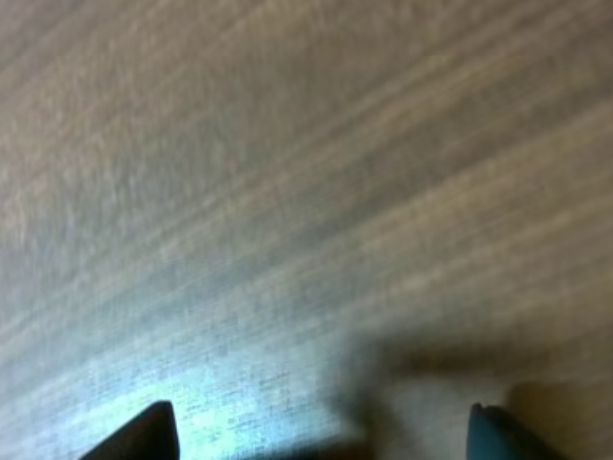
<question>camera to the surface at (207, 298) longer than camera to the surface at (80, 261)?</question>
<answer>No.</answer>
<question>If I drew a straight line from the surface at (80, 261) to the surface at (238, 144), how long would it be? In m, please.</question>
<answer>Approximately 0.066 metres.</answer>
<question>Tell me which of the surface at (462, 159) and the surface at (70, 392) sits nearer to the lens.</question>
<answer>The surface at (462, 159).</answer>
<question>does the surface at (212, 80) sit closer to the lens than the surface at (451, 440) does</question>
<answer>No.</answer>
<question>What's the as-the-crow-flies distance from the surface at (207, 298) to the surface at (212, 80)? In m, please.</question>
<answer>Approximately 0.062 metres.</answer>
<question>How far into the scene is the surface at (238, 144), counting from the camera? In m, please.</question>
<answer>Approximately 0.141 metres.</answer>
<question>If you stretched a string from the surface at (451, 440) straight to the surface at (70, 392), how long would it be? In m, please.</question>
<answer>Approximately 0.115 metres.</answer>
